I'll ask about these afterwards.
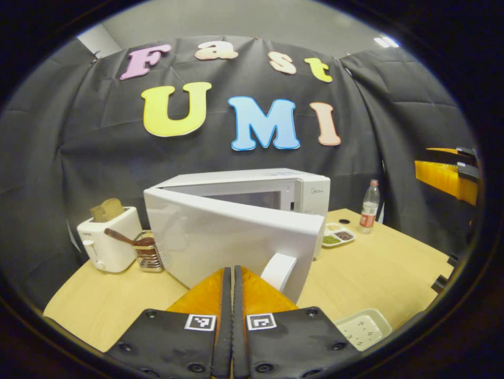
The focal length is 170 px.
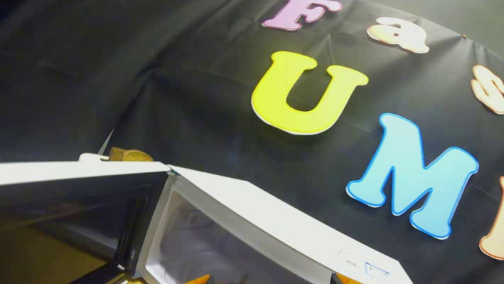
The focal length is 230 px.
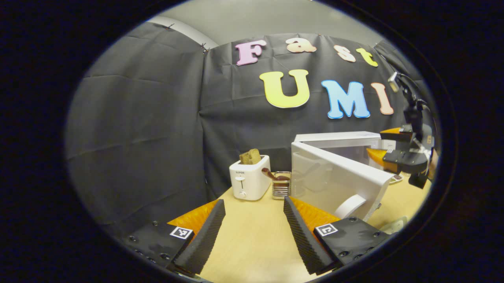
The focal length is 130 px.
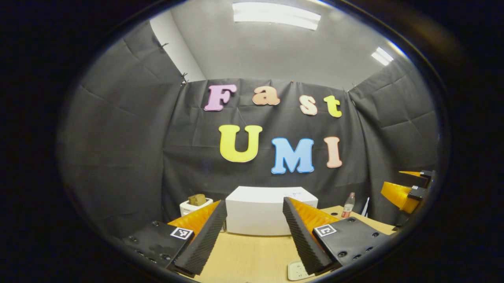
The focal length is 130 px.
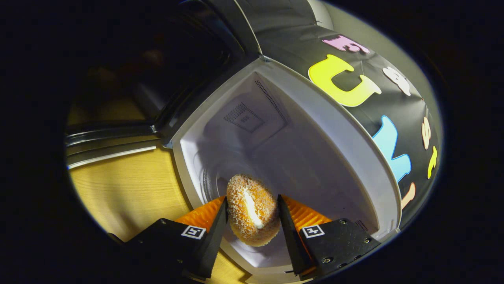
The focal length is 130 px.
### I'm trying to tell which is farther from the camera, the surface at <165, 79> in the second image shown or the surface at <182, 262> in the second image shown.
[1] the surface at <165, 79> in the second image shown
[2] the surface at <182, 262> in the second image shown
1

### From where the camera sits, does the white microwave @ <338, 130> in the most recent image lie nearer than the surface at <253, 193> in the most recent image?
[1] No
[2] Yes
2

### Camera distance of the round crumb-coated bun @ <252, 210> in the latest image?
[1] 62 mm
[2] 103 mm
2

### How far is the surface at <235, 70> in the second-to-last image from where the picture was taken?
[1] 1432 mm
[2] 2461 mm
2

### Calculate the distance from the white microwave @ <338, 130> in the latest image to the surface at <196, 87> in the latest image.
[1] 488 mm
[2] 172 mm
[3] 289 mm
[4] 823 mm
2

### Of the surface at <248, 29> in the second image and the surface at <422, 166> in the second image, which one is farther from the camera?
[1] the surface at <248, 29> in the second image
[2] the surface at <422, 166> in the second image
1

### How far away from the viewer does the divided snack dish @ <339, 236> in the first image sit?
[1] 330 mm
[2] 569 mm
2

